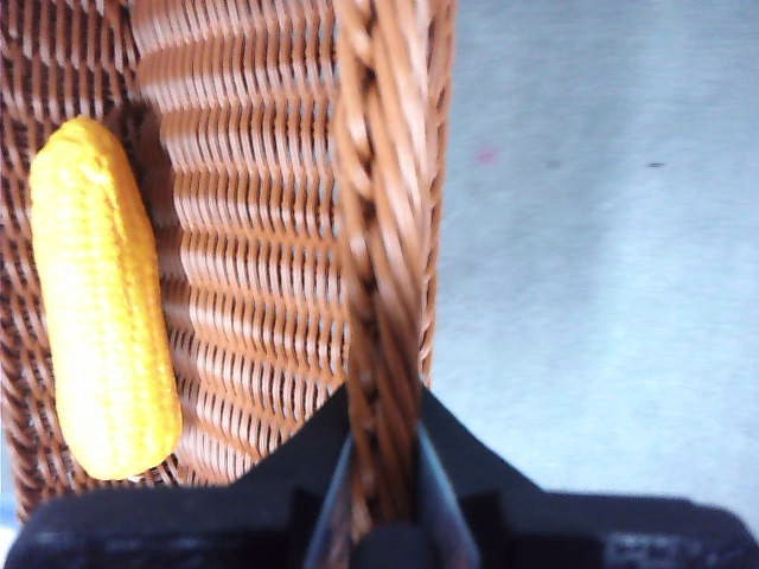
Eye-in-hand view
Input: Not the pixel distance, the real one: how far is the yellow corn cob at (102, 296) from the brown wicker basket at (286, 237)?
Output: Roughly 7.4 centimetres in a straight line.
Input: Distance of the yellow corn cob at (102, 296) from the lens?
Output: 19.4 centimetres or so.
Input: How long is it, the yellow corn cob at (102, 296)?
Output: It measures roughly 13.4 centimetres.
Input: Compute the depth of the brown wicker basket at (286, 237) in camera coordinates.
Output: It's roughly 17.8 centimetres from the lens.
